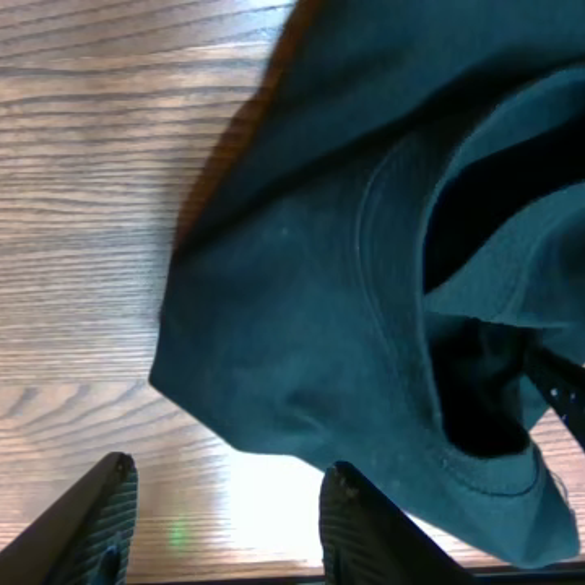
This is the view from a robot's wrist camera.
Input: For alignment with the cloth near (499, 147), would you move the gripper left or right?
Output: Should be right.
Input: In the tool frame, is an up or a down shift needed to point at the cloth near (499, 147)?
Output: It's up.
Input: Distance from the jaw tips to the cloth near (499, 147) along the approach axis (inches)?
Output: It's 4.7 inches.
